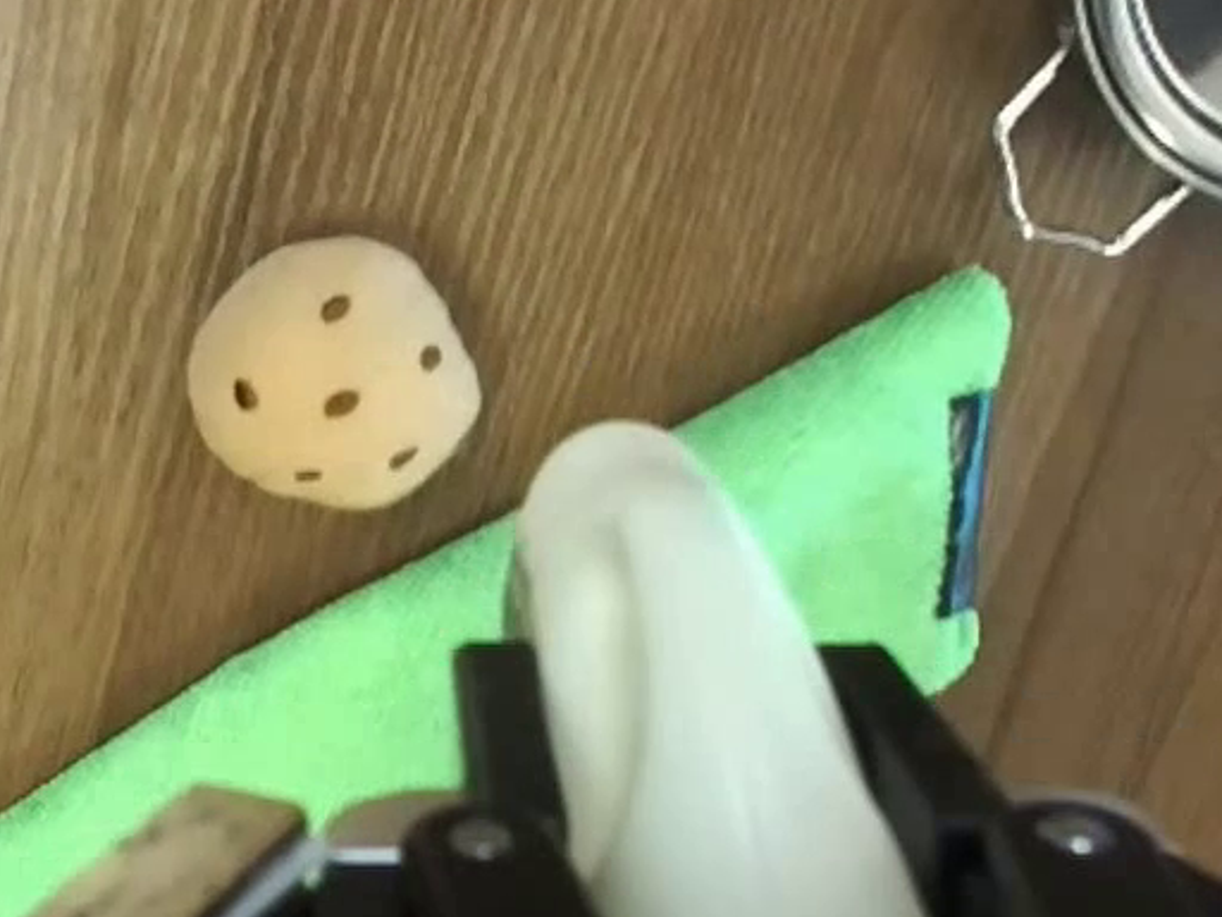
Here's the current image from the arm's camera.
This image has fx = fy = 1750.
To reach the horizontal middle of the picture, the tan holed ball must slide right.
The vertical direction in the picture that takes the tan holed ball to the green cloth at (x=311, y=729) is down.
